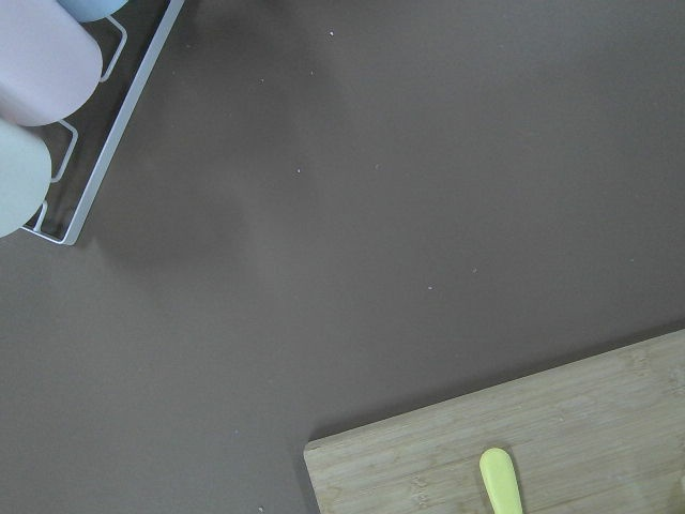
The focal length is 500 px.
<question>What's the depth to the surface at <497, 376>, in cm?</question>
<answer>Looks like 36.7 cm.</answer>
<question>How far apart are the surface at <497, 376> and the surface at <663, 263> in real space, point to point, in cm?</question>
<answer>Around 14.7 cm.</answer>
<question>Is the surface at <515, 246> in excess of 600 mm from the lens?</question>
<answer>No</answer>
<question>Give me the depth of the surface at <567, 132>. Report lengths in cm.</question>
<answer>37.4 cm, roughly.</answer>
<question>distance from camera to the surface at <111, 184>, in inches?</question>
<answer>15.5 in or so.</answer>
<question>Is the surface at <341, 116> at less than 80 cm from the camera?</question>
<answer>Yes</answer>
